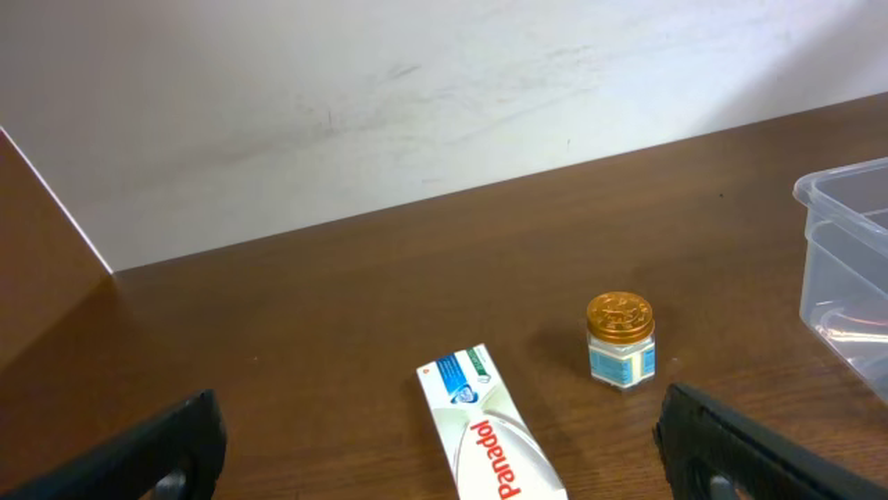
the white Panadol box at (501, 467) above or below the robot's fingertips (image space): below
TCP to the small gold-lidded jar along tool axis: 162 mm
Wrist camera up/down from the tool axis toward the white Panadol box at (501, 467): down
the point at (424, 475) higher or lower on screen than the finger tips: lower
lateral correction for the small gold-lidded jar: right by 107 mm
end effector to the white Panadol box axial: 90 mm
